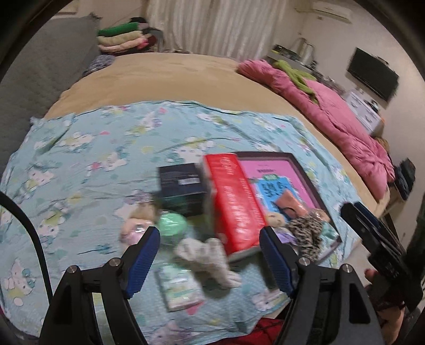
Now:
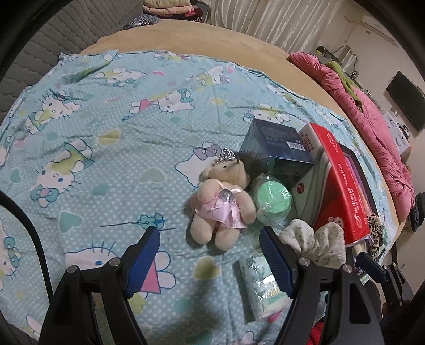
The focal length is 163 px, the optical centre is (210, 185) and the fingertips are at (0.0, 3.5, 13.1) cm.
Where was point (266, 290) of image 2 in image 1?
[171, 288]
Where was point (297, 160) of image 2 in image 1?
[186, 194]
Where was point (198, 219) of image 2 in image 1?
[126, 244]
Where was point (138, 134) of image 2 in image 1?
[92, 193]
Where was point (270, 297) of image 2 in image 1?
[174, 292]
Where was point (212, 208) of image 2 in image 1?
[129, 237]
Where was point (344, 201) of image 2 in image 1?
[226, 219]
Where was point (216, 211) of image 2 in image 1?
[132, 239]
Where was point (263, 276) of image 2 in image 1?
[168, 278]
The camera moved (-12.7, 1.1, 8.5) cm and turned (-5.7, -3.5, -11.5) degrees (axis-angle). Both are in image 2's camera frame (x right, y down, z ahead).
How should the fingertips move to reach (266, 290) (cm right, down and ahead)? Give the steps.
Same point in image 1: (171, 288)
Lens distortion: too large to triangulate
Depth ≈ 13.2 cm
Right of the camera ≈ 5.6 cm
Down from the camera ≈ 10.5 cm
Offset = (right, down, depth) − fingertips = (5.6, 10.5, 13.2) − (0.0, 3.5, 13.1) = (5.6, 7.0, 0.1) cm
Is that point where the fingertips would close? no
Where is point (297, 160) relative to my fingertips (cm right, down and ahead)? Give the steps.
Same point in image 1: (186, 194)
Lens distortion: too large to triangulate
Depth ≈ 17.5 cm
Right of the camera ≈ 10.4 cm
Down from the camera ≈ -3.0 cm
Offset = (right, down, depth) − fingertips = (10.4, -3.0, 17.5) − (0.0, 3.5, 13.1) = (10.4, -6.5, 4.4) cm
Is that point where the fingertips would close? no
